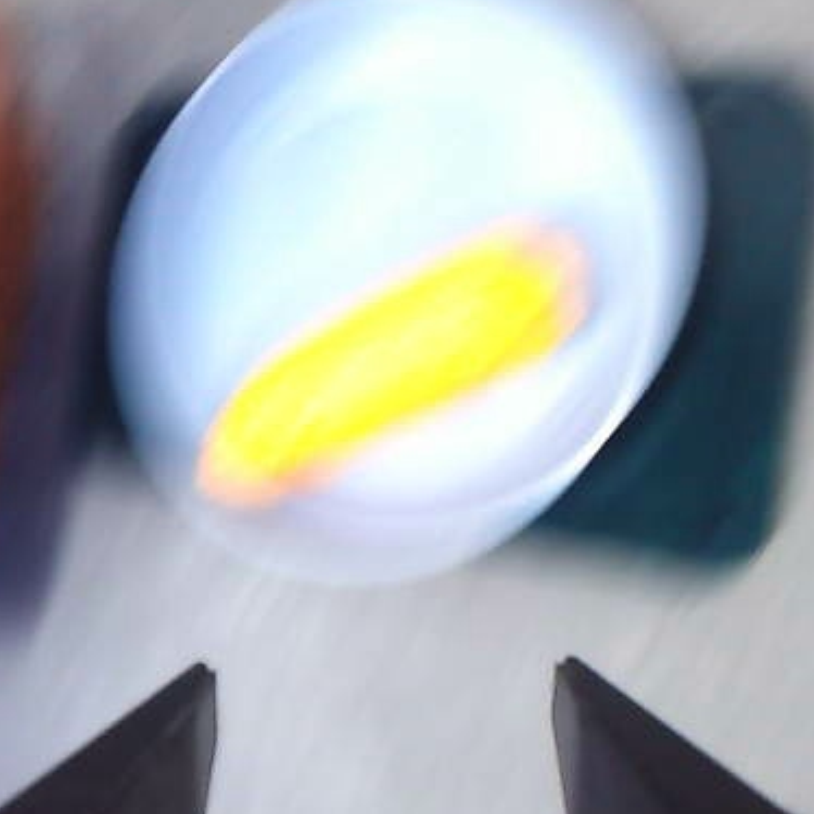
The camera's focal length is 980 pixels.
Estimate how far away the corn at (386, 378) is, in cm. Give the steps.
True size: about 4.0 cm
Edge pixels: (349, 310), (413, 427)
Size in pixels = sqrt((413 - 349)^2 + (427 - 310)^2) = 133 px
Distance = focal length * true size / size in pixels = 980 * 4.0 / 133 = 29.5 cm
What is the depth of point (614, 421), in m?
0.279
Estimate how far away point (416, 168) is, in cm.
33.1
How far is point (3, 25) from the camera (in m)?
0.436
